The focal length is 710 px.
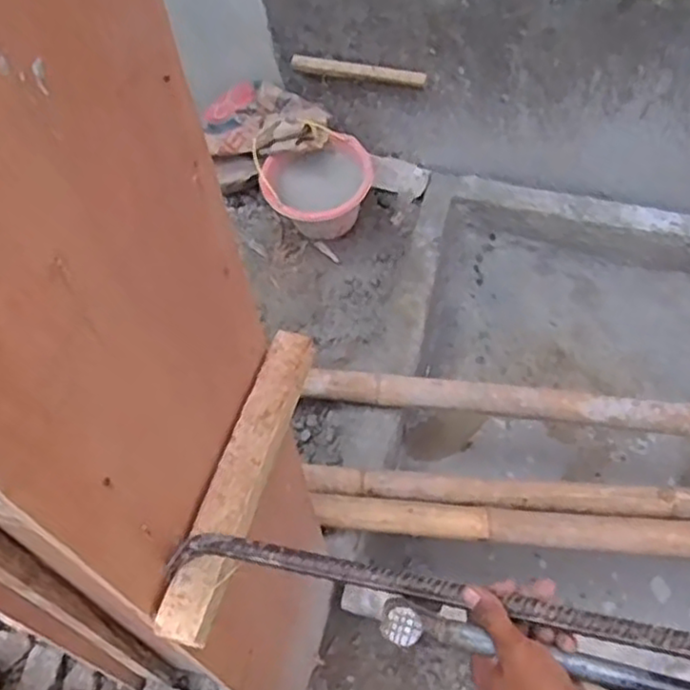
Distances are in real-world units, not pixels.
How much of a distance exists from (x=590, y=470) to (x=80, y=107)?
64.17 inches

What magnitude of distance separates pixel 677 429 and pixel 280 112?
4.266 feet

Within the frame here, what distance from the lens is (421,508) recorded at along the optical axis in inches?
55.27

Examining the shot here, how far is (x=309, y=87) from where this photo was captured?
2.022 meters

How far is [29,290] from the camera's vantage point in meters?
0.407

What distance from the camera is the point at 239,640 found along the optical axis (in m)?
1.423

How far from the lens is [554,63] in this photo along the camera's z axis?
5.798 feet

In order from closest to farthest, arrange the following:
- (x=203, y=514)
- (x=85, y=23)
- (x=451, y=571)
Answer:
(x=85, y=23) < (x=203, y=514) < (x=451, y=571)

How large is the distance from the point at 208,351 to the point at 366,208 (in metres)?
1.479

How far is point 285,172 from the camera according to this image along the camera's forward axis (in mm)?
1897

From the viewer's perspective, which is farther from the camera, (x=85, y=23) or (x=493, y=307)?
(x=493, y=307)

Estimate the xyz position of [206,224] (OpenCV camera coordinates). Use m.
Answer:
(-0.118, -0.103, 0.600)

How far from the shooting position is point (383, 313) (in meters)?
1.824

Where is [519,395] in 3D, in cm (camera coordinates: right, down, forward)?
(37.7, 10.9, 152.8)

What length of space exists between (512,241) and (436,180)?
0.287 meters

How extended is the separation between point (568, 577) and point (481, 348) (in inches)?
24.65

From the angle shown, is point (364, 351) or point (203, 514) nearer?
point (203, 514)

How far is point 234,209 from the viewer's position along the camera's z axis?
2.103m

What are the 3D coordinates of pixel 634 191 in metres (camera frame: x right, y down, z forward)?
(0.824, -0.437, 2.004)

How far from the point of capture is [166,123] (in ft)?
1.673

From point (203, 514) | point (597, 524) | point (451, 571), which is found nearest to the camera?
point (203, 514)

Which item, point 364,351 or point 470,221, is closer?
point 364,351

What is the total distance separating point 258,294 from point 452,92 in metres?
0.757
